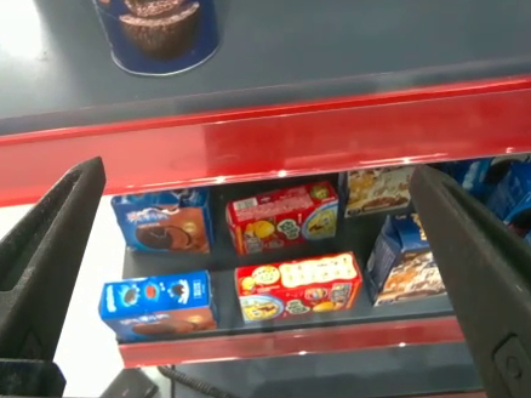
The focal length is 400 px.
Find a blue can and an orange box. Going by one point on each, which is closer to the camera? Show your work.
Blue can: at (154, 6), depth: about 19.6 cm
Orange box: at (293, 288), depth: about 48.2 cm
Comparison: 19.6 < 48.2
Closer to the camera: blue can
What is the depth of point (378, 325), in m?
0.53
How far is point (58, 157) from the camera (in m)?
0.22
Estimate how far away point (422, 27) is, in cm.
22.5
